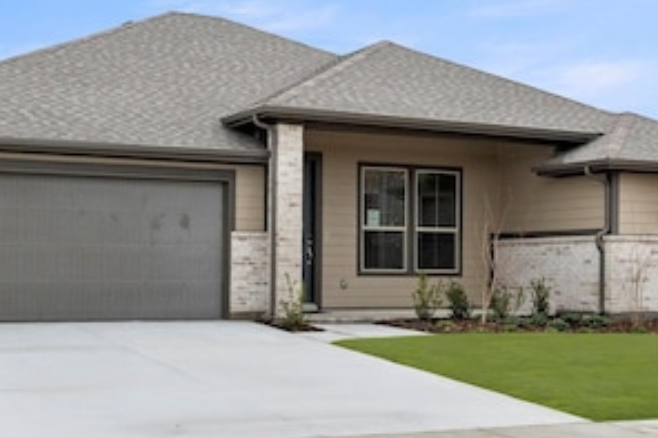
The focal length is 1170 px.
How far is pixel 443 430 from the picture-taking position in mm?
11252

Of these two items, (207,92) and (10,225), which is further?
(207,92)

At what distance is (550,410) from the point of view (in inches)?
497

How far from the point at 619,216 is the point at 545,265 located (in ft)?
6.60

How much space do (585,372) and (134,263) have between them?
825cm

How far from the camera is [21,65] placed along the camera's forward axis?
2197 cm

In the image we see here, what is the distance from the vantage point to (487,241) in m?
23.6

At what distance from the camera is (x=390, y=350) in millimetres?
16739

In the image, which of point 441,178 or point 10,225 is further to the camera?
point 441,178

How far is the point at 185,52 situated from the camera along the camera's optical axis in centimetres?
2453

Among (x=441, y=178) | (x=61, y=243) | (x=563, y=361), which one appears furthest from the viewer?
(x=441, y=178)

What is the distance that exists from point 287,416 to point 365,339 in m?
6.45

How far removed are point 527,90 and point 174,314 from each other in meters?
9.54

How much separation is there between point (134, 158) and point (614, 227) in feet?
28.9

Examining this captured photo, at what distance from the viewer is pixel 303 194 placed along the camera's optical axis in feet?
71.1

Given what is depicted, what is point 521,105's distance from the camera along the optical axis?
77.7 ft

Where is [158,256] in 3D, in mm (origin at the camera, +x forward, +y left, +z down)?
(20161, 2950, 654)

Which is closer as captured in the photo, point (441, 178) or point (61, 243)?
point (61, 243)

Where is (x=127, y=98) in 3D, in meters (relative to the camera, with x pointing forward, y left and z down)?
(21.53, 3.73, -2.23)

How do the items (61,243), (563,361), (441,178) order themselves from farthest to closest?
1. (441,178)
2. (61,243)
3. (563,361)

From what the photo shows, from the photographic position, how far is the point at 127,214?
20.0 metres

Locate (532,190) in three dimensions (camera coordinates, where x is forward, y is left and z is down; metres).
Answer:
(23.40, -4.06, -0.58)

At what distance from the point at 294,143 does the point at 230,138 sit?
1262 millimetres
